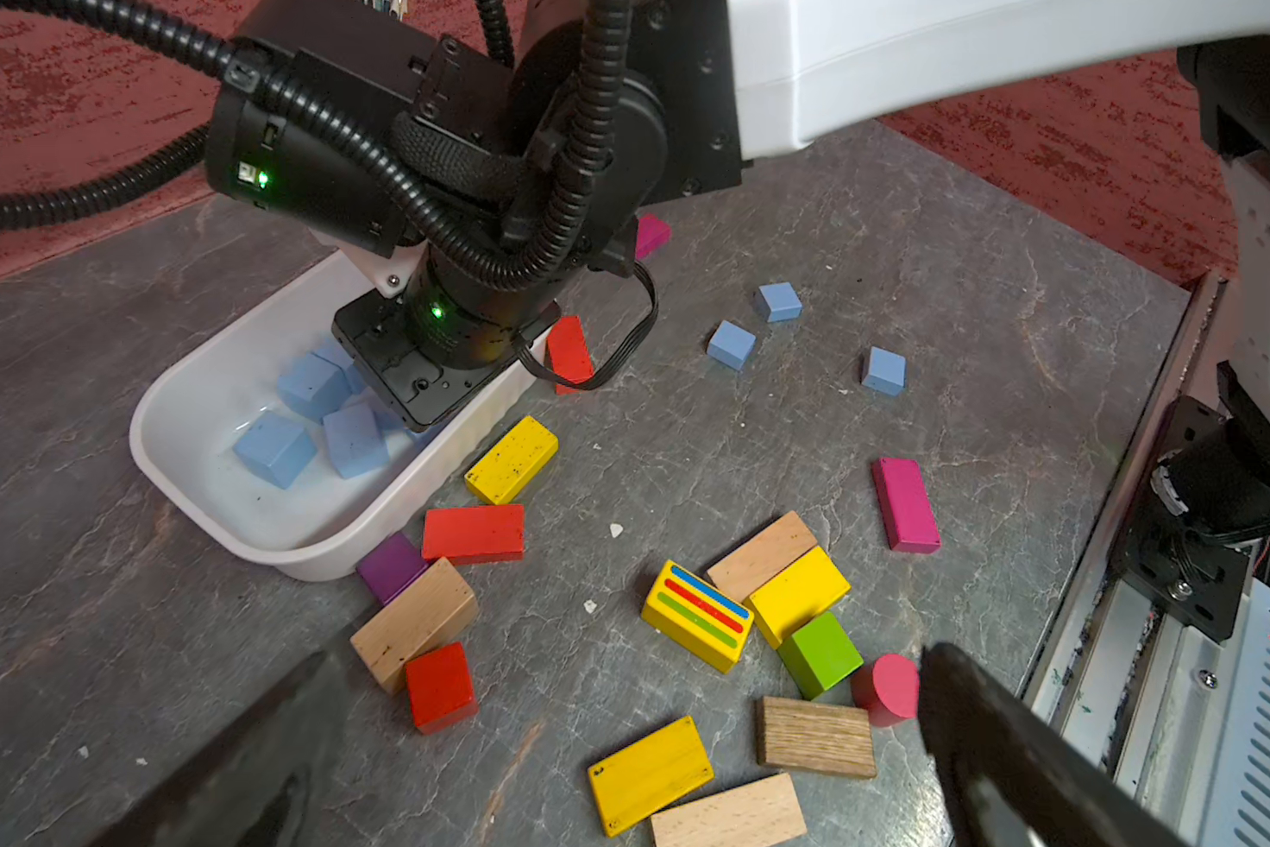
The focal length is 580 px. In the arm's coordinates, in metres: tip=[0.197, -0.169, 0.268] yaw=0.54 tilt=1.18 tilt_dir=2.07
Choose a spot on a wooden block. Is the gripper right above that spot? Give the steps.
Wooden block: pixel (813, 736)
Going straight down, the gripper lands at: (585, 811)
Gap right in the picture ≈ 0.119 m
Gap up in the picture ≈ 0.029 m
Picture right, in the arm's axes = (cos(yaw), sin(yaw)) = (cos(0.54), sin(0.54)) = (0.858, 0.514)
Picture up, in the arm's axes = (-sin(yaw), cos(yaw)) = (-0.514, 0.858)
Move = gap right * picture right + gap up * picture up = 0.119 * (0.858, 0.514) + 0.029 * (-0.514, 0.858) = (0.087, 0.086) m
Goal = tip + move = (0.197, -0.169) + (0.087, 0.086) = (0.284, -0.083) m
Distance to move = sqrt(0.087^2 + 0.086^2) = 0.122 m
Lined up (within 0.02 m)? 0.122 >= 0.02, so no
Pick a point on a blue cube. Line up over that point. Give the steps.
Blue cube: pixel (272, 449)
Going straight down, the gripper lands at: (585, 811)
Gap right in the picture ≈ -0.203 m
Gap up in the picture ≈ 0.166 m
Picture right, in the arm's axes = (cos(yaw), sin(yaw)) = (cos(0.54), sin(0.54)) = (0.858, 0.514)
Picture up, in the arm's axes = (-sin(yaw), cos(yaw)) = (-0.514, 0.858)
Move = gap right * picture right + gap up * picture up = -0.203 * (0.858, 0.514) + 0.166 * (-0.514, 0.858) = (-0.259, 0.038) m
Goal = tip + move = (0.197, -0.169) + (-0.259, 0.038) = (-0.062, -0.131) m
Distance to move = sqrt((-0.259)^2 + 0.038^2) = 0.262 m
Lined up before the move (within 0.02 m)? 0.262 >= 0.02, so no
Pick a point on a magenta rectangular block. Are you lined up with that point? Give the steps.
Magenta rectangular block: pixel (905, 507)
Going straight down, the gripper lands at: (585, 811)
Gap right in the picture ≈ 0.210 m
Gap up in the picture ≈ 0.155 m
Picture right, in the arm's axes = (cos(yaw), sin(yaw)) = (cos(0.54), sin(0.54)) = (0.858, 0.514)
Picture up, in the arm's axes = (-sin(yaw), cos(yaw)) = (-0.514, 0.858)
Move = gap right * picture right + gap up * picture up = 0.210 * (0.858, 0.514) + 0.155 * (-0.514, 0.858) = (0.101, 0.241) m
Goal = tip + move = (0.197, -0.169) + (0.101, 0.241) = (0.298, 0.072) m
Distance to move = sqrt(0.101^2 + 0.241^2) = 0.261 m
Lined up (within 0.02 m)? 0.261 >= 0.02, so no
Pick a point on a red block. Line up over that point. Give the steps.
Red block: pixel (439, 676)
Going straight down, the gripper lands at: (585, 811)
Gap right in the picture ≈ -0.078 m
Gap up in the picture ≈ 0.050 m
Picture right, in the arm's axes = (cos(yaw), sin(yaw)) = (cos(0.54), sin(0.54)) = (0.858, 0.514)
Picture up, in the arm's axes = (-sin(yaw), cos(yaw)) = (-0.514, 0.858)
Move = gap right * picture right + gap up * picture up = -0.078 * (0.858, 0.514) + 0.050 * (-0.514, 0.858) = (-0.093, 0.003) m
Goal = tip + move = (0.197, -0.169) + (-0.093, 0.003) = (0.104, -0.166) m
Distance to move = sqrt((-0.093)^2 + 0.003^2) = 0.093 m
Lined up before the move (within 0.02 m)? 0.093 >= 0.02, so no
